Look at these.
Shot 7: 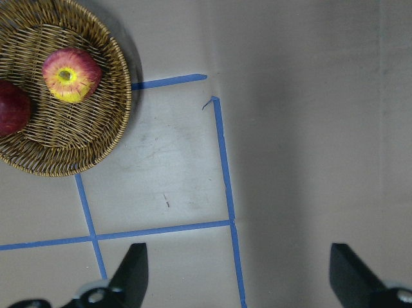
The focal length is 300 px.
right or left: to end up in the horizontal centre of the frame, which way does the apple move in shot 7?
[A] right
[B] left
[A] right
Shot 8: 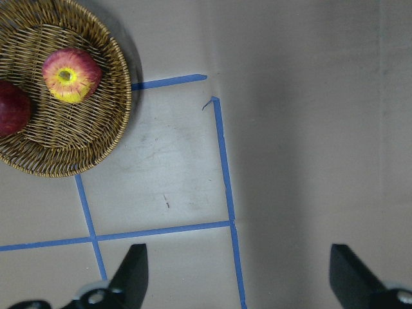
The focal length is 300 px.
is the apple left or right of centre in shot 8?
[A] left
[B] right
[A] left
